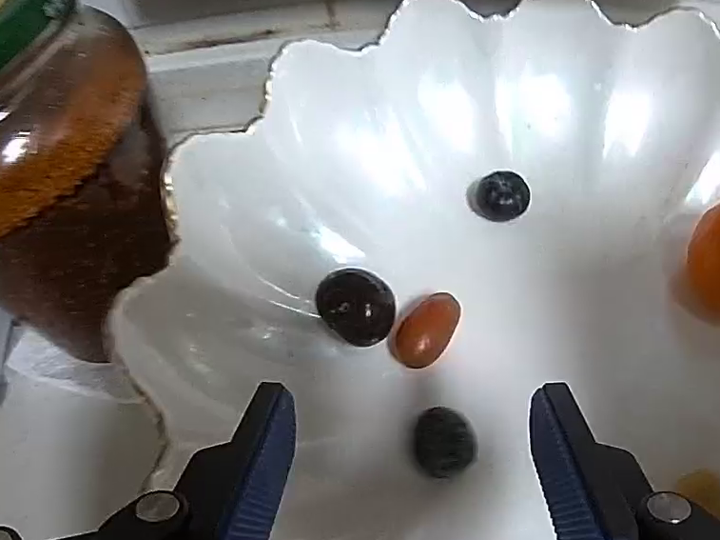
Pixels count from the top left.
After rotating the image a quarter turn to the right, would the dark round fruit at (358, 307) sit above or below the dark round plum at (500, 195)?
above
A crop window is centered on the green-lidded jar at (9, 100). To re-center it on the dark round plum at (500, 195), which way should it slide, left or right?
right
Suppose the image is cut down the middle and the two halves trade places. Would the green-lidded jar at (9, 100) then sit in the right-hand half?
yes
